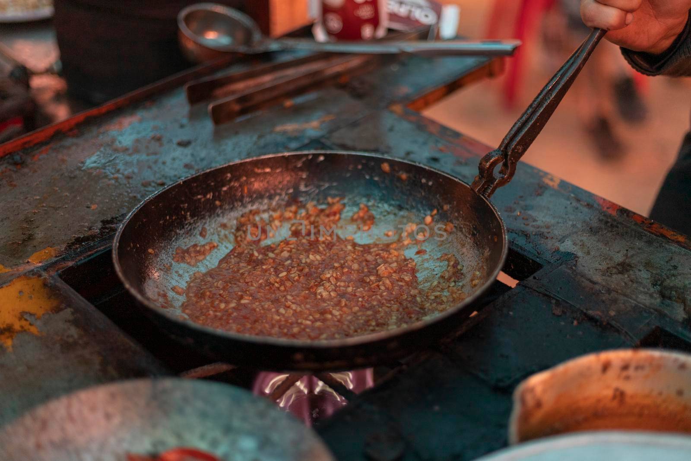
(1) Depth-wise, which is further back, the spoon handle at (400, 47) or the pan rim at (307, 343)?
Solution: spoon handle
(2) What does the pan rim at (307, 343) measure lengthwise? [centimetres] Digits only.
Solution: 24.0
(3) Can u tell how long the spoon handle at (400, 47) is
[centimetres] Digits only.
Solution: 26.8
(4) What's the length of the vector from the spoon handle at (400, 47) to the pan rim at (307, 343)? [centimetres] Digits only.
Solution: 45.4
